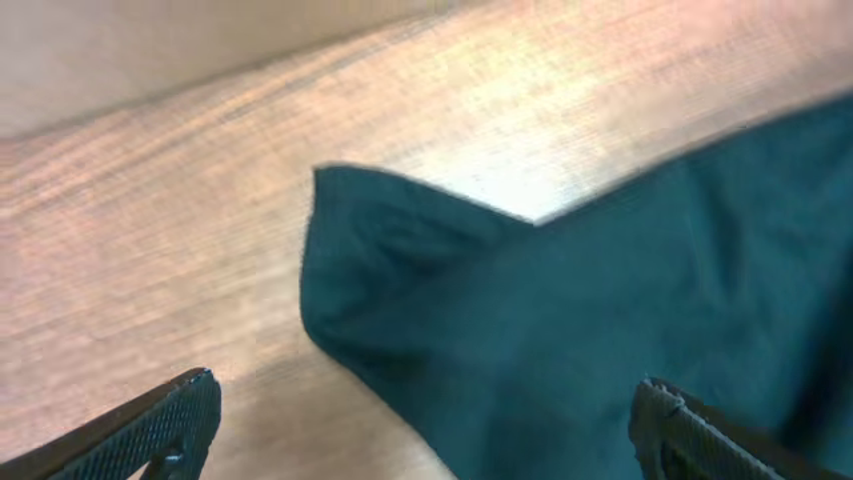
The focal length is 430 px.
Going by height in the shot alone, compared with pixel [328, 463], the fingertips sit higher.
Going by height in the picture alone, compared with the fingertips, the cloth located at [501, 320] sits higher.
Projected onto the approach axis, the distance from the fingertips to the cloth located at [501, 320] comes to 101 mm.
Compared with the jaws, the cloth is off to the right.
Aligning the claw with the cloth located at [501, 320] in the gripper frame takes 36 mm to the right and 55 mm down.
